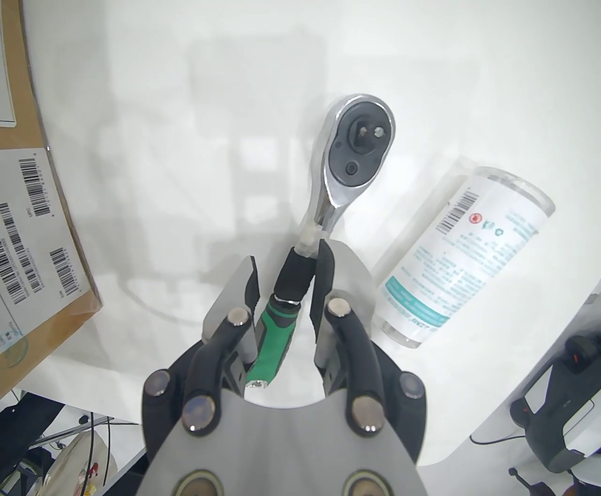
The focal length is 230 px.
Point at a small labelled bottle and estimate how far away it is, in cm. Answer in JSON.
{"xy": [495, 212], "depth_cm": 9.4}
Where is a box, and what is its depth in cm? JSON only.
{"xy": [49, 295], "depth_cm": 13.9}
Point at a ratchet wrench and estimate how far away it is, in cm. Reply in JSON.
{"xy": [353, 142], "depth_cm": 10.4}
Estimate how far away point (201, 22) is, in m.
0.102
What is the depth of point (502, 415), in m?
1.077
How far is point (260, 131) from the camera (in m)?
0.122
